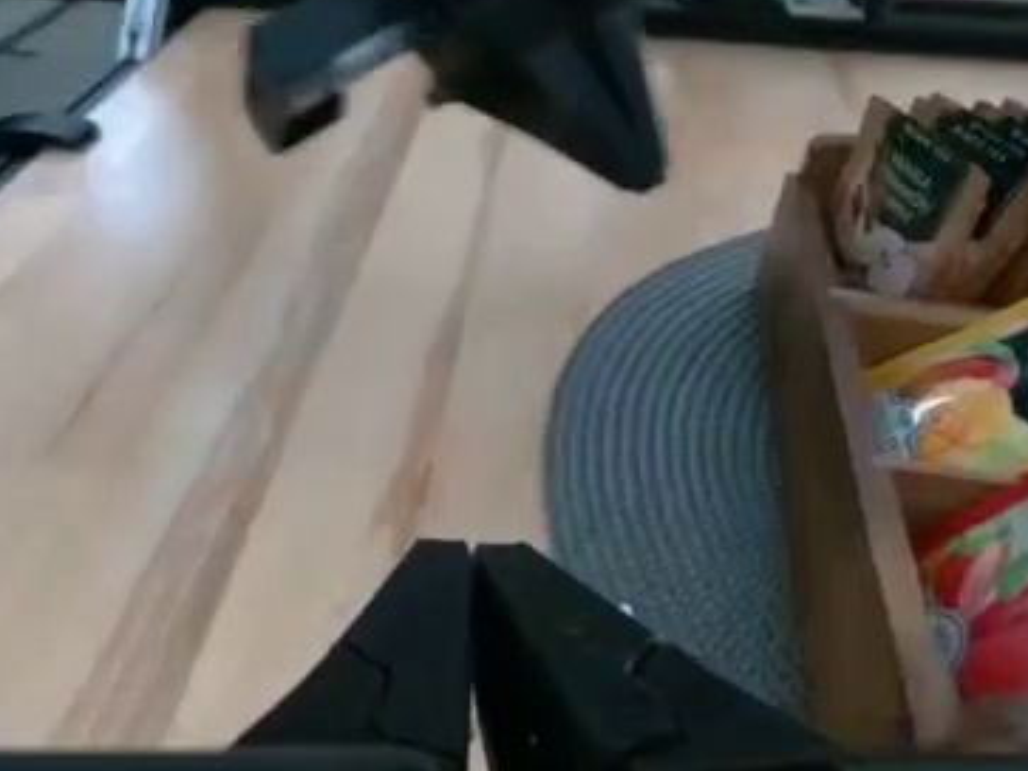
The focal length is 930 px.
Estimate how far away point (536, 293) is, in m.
0.369
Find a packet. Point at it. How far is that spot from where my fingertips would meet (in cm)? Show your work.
Where the fingertips would meet: pixel (468, 562), depth ≈ 10.9 cm
Packet: pixel (913, 185), depth ≈ 28.9 cm
Ahead = object depth - fingertip depth = 28.9 - 10.9 = 18.0 cm
Right of the fingertips ≈ 15.8 cm
Down from the fingertips ≈ -8.7 cm
Straight-line distance = √(ahead² + right² + down²) = √(18.0² + 15.8² + (-8.7)²) = 25.5 cm
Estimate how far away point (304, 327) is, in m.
0.352
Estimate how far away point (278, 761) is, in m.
0.036
